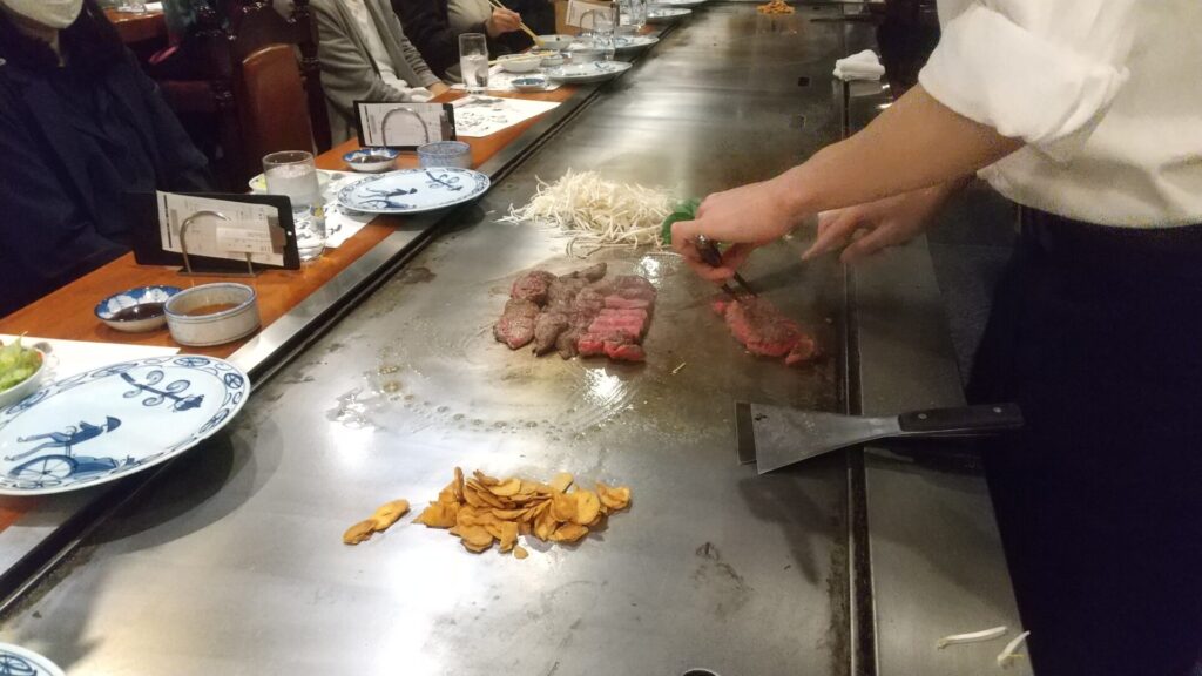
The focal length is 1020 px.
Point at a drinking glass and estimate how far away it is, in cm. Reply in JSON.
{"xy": [301, 195], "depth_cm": 138.5}
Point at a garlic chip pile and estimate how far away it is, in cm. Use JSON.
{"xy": [519, 511], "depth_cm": 90.5}
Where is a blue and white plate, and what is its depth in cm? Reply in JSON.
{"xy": [413, 190], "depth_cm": 147.2}
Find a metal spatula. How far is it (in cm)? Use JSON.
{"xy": [845, 431], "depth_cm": 95.2}
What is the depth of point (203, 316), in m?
1.10
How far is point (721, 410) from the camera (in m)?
1.04
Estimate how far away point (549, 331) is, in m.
1.13
